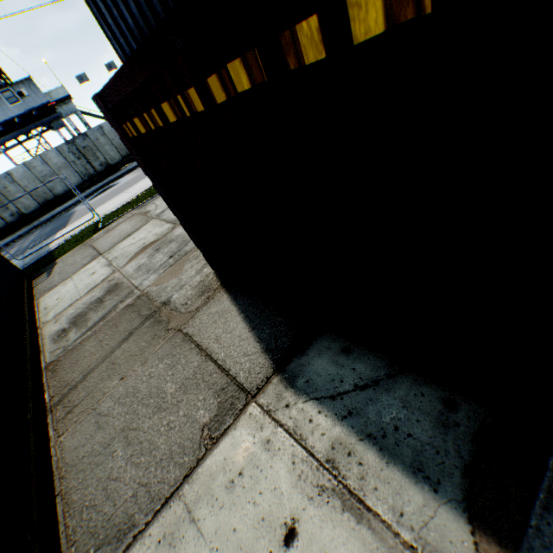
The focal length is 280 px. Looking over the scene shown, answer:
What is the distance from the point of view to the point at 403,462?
2.09m

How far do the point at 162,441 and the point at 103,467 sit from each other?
75cm

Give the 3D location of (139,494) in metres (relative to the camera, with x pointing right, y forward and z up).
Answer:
(-1.33, 2.69, -2.12)

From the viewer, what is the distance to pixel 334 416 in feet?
8.29

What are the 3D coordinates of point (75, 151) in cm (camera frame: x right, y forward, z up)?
(-1586, 2183, 986)

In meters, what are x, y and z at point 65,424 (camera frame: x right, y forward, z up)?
(-2.90, 3.79, -2.03)

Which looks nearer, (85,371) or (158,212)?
(85,371)

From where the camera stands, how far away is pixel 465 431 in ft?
6.85

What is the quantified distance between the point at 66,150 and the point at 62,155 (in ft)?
1.54

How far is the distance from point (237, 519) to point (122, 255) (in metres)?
7.44

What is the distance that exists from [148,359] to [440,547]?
380 centimetres

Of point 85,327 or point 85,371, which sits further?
point 85,327

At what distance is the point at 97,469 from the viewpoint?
308 cm

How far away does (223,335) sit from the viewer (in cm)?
387

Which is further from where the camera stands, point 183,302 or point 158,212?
point 158,212

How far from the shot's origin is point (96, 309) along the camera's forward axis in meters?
5.99

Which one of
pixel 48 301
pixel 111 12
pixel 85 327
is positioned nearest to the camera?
pixel 111 12

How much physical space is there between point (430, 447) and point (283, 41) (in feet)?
9.25

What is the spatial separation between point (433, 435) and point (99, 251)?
994 cm

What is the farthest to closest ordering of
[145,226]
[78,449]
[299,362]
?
1. [145,226]
2. [78,449]
3. [299,362]

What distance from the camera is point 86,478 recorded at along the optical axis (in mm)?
3049

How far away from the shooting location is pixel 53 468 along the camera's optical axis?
3307 mm

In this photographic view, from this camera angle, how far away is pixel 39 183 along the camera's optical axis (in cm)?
2091
